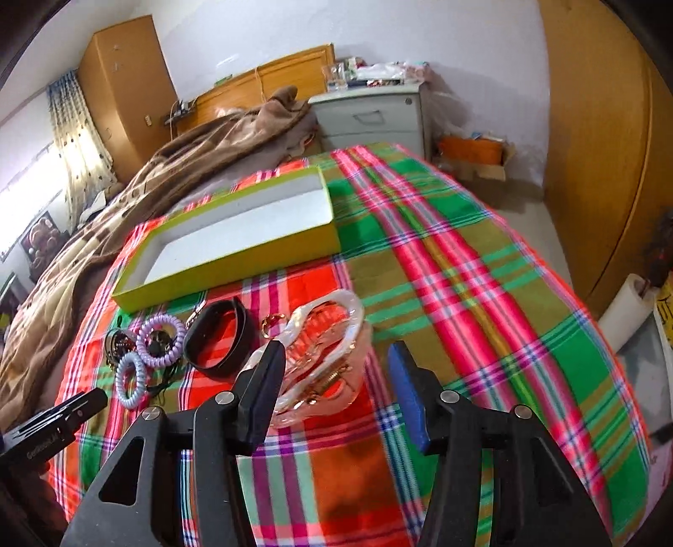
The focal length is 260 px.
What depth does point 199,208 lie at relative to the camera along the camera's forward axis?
12.81 inches

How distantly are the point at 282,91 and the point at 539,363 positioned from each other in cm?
115.7

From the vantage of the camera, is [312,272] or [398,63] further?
[398,63]

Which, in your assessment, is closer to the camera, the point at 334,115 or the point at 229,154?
the point at 229,154

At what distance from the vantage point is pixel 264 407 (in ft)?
0.27

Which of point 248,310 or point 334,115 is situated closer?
point 248,310

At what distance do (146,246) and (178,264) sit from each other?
96 millimetres

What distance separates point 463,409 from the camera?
2.65 inches

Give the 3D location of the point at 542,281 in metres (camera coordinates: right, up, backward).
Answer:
(0.166, 0.001, -0.158)

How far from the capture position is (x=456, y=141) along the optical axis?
88.0 cm

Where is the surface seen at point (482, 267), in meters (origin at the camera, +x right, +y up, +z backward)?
(0.118, 0.012, -0.183)

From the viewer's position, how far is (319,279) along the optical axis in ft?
0.70

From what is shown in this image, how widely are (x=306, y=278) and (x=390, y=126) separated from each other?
31.13 inches

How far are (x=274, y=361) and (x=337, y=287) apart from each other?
11.0 centimetres

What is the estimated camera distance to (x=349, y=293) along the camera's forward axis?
152 mm

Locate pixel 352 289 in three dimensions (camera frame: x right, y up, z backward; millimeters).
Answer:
(14, -5, -198)

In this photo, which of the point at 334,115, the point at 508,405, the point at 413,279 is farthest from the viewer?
the point at 334,115

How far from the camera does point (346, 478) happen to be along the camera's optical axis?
0.11 metres

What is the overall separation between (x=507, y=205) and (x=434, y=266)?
3.865 feet

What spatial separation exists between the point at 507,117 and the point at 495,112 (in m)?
0.06

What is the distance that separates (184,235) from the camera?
1.121 feet

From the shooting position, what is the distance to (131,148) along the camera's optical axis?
132.8 centimetres

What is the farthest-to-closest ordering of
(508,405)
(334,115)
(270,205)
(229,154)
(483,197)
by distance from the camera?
(483,197)
(334,115)
(229,154)
(270,205)
(508,405)
